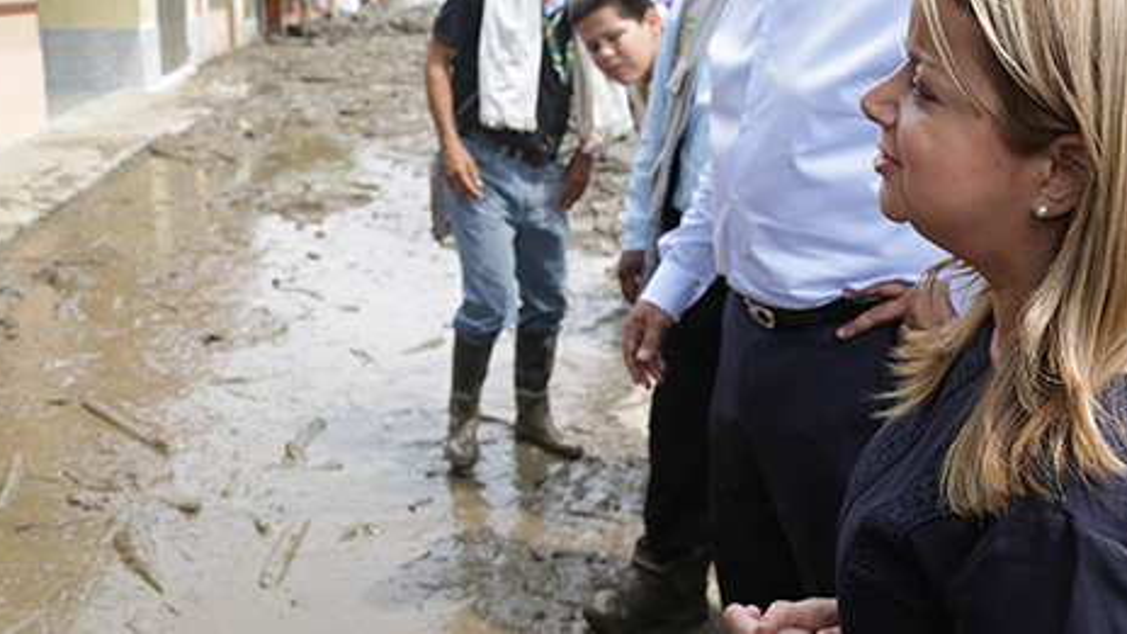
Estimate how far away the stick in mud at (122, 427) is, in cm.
400.0
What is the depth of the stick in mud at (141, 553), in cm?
309.9
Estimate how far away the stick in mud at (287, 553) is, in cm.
315.2
